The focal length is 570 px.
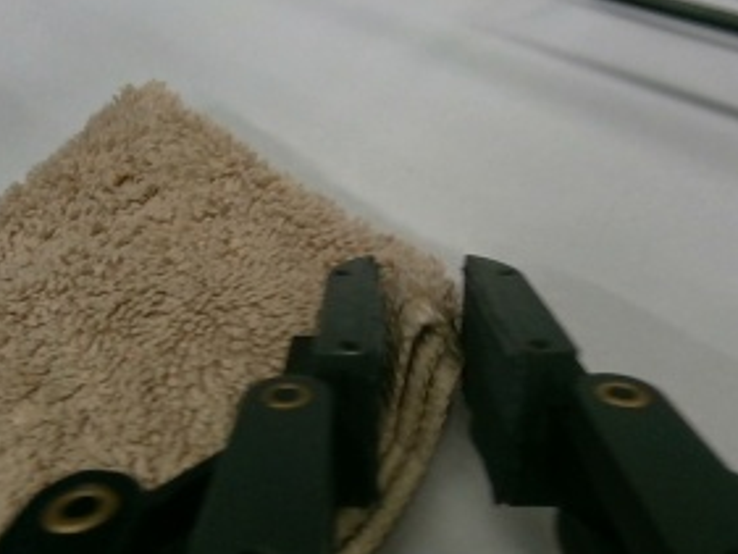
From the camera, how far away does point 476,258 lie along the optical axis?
0.311ft

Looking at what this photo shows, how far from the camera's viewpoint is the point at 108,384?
10.2cm

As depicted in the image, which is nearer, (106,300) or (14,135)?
(106,300)

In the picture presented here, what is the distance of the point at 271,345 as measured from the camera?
100 millimetres

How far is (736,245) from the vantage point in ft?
0.38

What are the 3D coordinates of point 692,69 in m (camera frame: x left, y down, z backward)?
(-0.080, -0.052, -0.140)

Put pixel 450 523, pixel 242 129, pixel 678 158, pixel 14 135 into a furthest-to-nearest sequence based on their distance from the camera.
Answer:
pixel 14 135 > pixel 242 129 > pixel 678 158 > pixel 450 523

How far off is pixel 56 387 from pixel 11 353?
0.055ft

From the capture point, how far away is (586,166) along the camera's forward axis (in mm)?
134

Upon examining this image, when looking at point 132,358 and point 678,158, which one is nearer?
point 132,358

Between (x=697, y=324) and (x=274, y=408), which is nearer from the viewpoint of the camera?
(x=274, y=408)

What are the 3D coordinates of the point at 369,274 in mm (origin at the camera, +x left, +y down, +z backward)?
(0, 0, -92)

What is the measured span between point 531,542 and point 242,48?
0.16 m

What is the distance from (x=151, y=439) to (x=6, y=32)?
0.687 ft

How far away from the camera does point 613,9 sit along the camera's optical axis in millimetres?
156

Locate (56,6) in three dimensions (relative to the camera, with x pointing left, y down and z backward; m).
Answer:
(0.125, -0.108, -0.226)

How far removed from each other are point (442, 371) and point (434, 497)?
24 mm

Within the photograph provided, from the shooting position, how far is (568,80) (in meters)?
0.15

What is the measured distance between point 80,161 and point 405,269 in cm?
9.6

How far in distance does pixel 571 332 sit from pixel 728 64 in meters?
0.08

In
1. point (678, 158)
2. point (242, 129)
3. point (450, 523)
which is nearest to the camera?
point (450, 523)

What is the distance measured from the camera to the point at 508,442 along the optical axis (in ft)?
0.24

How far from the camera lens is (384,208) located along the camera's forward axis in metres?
0.14
